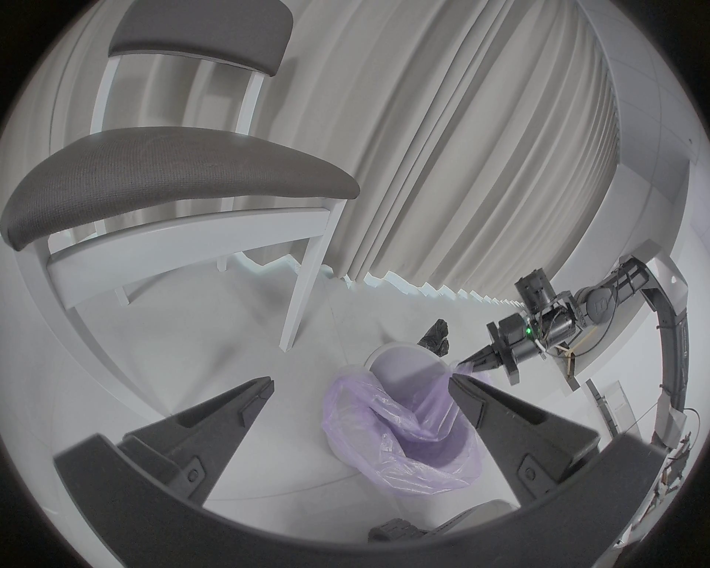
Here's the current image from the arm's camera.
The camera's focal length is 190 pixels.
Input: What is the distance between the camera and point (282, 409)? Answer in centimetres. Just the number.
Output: 37.3
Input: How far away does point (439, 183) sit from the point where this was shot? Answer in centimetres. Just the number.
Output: 69.1
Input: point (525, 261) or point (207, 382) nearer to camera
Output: point (207, 382)
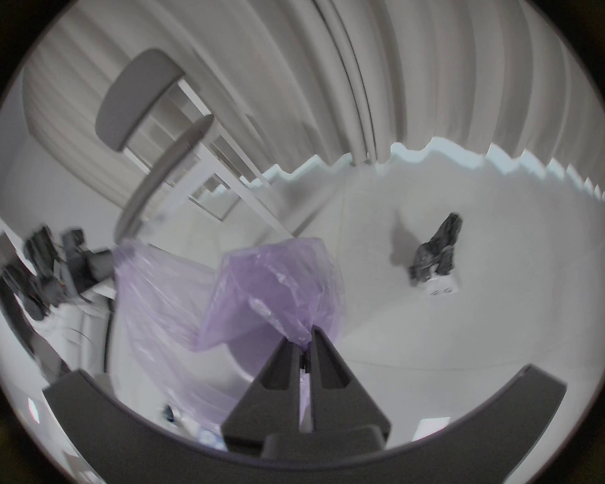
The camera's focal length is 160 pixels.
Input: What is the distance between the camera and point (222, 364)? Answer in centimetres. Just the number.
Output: 50.3
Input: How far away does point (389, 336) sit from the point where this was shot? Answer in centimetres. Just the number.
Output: 34.2
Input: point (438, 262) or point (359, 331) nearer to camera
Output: point (438, 262)
